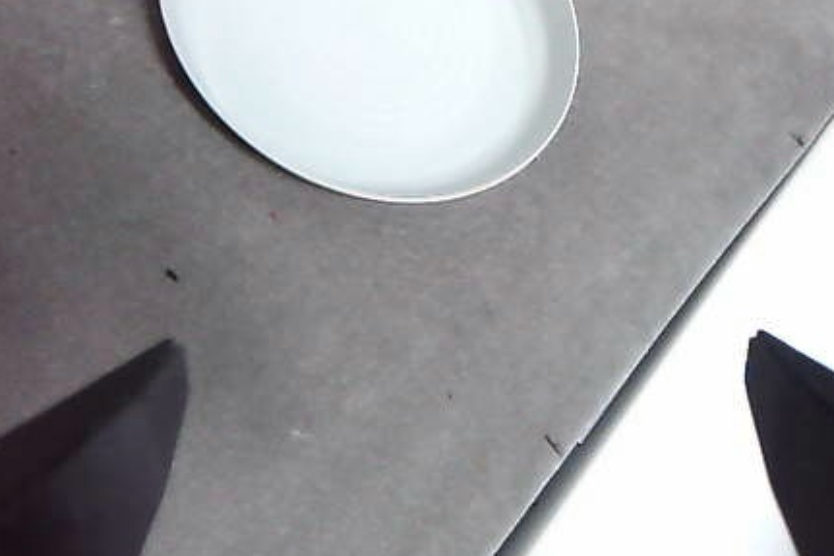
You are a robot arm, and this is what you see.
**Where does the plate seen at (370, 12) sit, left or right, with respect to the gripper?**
left

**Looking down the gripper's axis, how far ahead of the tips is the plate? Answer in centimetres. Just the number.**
28.3

